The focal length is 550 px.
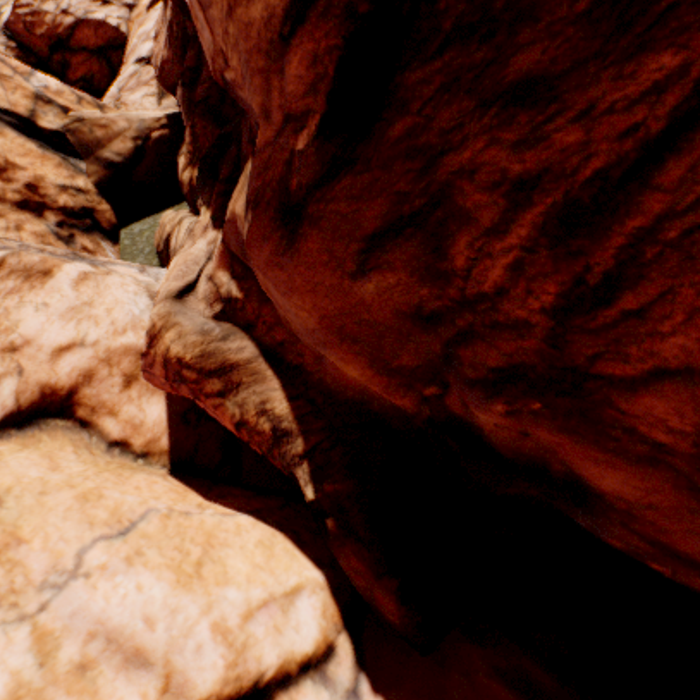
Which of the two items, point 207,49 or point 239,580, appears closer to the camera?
point 207,49

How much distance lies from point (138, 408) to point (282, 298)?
5416 mm

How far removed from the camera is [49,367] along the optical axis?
10705 mm

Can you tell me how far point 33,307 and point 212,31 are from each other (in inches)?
305

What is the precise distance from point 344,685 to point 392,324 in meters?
4.22

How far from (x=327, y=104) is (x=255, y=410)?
4445mm

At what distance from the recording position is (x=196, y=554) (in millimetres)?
7644

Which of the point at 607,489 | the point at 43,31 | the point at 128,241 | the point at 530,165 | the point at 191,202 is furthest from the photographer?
the point at 43,31

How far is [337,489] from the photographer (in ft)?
21.1

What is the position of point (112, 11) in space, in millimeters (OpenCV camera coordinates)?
(-13325, -19022, 28320)

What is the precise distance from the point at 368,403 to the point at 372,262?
2645 millimetres

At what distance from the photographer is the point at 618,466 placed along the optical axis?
14.3 ft

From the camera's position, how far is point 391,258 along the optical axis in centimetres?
486

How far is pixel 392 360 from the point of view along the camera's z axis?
5916 mm

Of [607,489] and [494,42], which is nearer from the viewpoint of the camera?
[494,42]

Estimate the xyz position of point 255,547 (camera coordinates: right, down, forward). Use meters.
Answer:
(-1.30, 2.64, 7.80)

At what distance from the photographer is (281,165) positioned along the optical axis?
5.63 metres

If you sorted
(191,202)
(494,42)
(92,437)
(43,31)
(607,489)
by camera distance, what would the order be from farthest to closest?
(43,31), (191,202), (92,437), (607,489), (494,42)

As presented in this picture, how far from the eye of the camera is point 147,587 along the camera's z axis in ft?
23.5

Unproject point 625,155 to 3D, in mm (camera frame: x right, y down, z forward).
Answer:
(1739, -1244, 3442)

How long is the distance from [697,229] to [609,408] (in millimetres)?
1351

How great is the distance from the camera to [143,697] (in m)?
6.18

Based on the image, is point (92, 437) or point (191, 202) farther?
point (191, 202)
